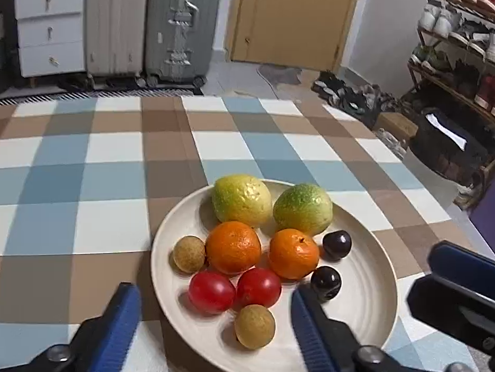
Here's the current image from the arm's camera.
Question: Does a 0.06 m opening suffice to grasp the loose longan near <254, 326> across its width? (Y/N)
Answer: Y

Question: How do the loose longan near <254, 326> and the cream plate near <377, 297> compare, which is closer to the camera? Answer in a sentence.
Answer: That's the loose longan.

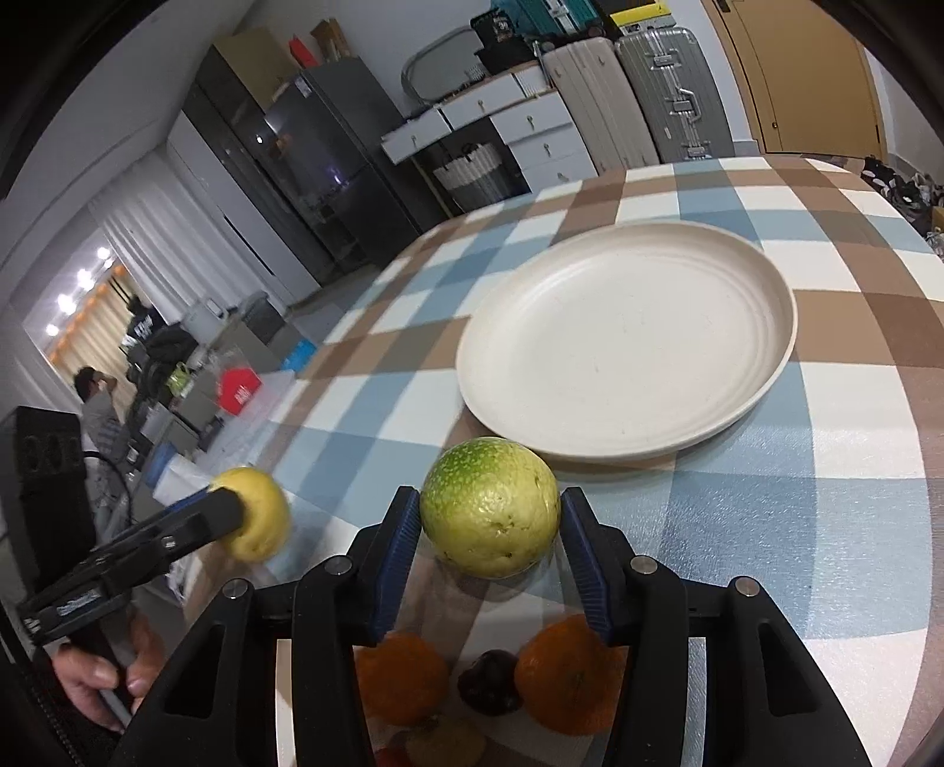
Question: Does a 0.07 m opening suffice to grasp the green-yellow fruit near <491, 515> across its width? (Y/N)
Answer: Y

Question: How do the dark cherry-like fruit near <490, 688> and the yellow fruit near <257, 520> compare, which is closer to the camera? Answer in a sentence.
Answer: That's the dark cherry-like fruit.

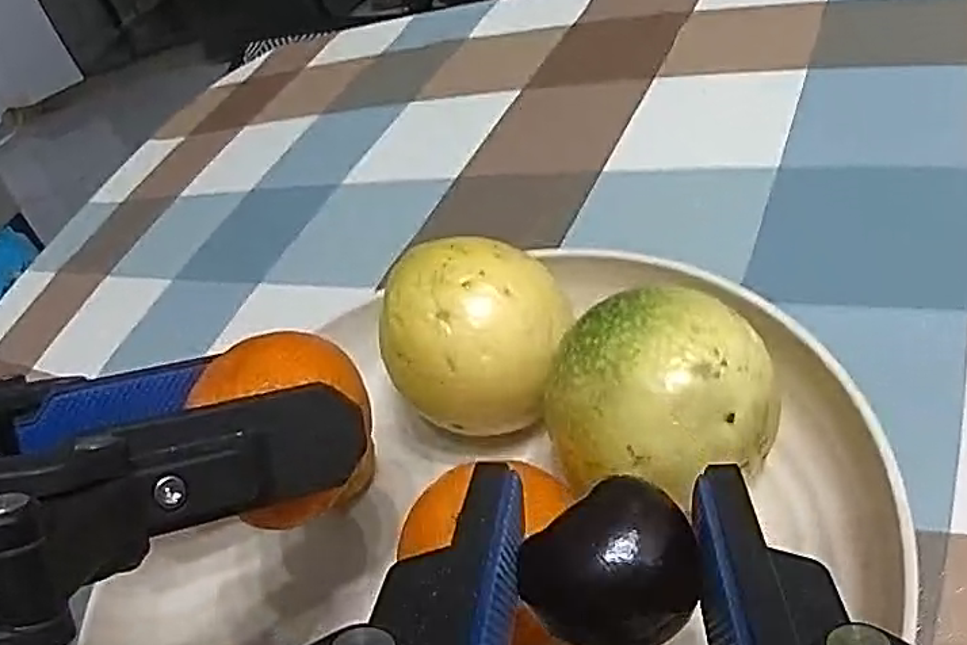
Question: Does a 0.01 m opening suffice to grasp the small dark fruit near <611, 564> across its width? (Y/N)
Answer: N

